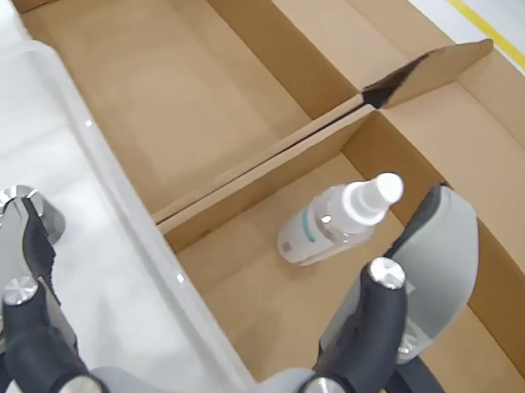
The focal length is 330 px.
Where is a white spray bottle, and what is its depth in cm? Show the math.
Position in the image: (333, 228)
Edges: (328, 188), (353, 247)
Size in the image = √((353 − 328)² + (247 − 188)²) = 64 px
True size ≈ 4.0 cm
Depth = focal length × true size ÷ size in the image = 330 × 4.0 ÷ 64 = 20.6 cm
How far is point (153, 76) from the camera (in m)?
0.35
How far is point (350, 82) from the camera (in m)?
0.28
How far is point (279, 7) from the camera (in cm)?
31.2
